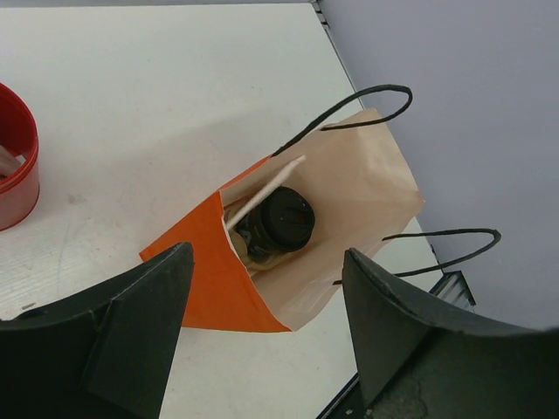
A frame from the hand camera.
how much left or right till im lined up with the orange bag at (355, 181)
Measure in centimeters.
right by 9.4

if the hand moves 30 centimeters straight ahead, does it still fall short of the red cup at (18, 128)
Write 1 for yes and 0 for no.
0

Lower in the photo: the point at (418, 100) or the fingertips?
the fingertips

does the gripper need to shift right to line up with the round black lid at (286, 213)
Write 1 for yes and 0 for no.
1

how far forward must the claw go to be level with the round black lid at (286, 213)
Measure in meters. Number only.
0.203

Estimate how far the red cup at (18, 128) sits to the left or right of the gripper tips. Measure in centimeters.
left by 24.1

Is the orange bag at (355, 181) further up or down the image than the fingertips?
up

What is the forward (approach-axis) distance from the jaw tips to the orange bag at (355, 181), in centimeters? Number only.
20.4

